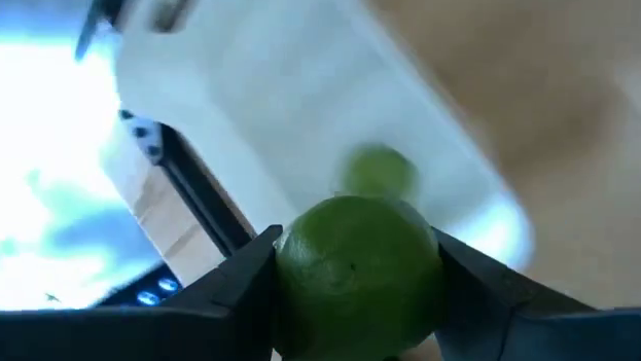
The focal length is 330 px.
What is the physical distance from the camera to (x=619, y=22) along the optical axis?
14.7cm

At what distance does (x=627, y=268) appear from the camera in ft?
0.571

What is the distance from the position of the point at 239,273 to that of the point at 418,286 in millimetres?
41

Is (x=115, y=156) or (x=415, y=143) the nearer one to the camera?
(x=415, y=143)

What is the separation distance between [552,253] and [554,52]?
0.109 metres

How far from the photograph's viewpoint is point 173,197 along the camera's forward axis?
0.331m

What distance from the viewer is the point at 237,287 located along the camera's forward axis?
0.218ft

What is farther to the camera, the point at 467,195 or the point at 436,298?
the point at 467,195

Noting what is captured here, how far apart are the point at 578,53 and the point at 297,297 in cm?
17.4

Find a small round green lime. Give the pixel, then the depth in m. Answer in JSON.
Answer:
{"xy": [355, 272], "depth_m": 0.074}

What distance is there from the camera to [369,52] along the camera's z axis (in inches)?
7.93

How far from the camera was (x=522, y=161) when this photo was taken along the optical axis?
7.15 inches

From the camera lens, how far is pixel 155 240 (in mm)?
372

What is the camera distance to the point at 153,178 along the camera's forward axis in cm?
33.8

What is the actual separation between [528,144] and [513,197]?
0.032 m

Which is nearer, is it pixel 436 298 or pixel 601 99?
pixel 436 298

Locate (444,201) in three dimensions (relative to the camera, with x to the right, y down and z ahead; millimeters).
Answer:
(78, 13, 208)

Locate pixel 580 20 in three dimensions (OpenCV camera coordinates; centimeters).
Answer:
(12.0, -7.4, 15.3)
